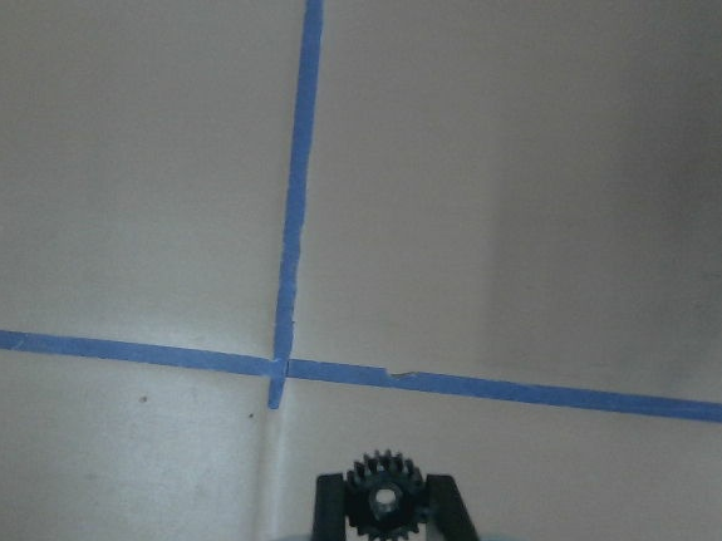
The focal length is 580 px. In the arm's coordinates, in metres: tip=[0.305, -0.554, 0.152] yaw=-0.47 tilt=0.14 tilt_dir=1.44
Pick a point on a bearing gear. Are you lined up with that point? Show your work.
Bearing gear: at (384, 486)
Spot straight below the gripper: (379, 417)
Offset right in the image ≈ 0.000 m
Offset up in the image ≈ 0.011 m, after correcting for the viewing angle (in raw pixels, the point is below the landing spot)
Image right, in the arm's axes = (cos(yaw), sin(yaw)) = (cos(-0.47), sin(-0.47)) = (0.892, -0.453)
Image up, in the arm's axes = (-sin(yaw), cos(yaw)) = (0.453, 0.892)
Move = offset right × image right + offset up × image up = 0.000 × (0.892, -0.453) + 0.011 × (0.453, 0.892) = (0.005, 0.010) m
Target = tip + move = (0.305, -0.554) + (0.005, 0.010) = (0.310, -0.544) m
Distance to move = √(0.005² + 0.010²) = 0.011 m
Lined up (within 0.02 m)? 0.011 < 0.02, so yes
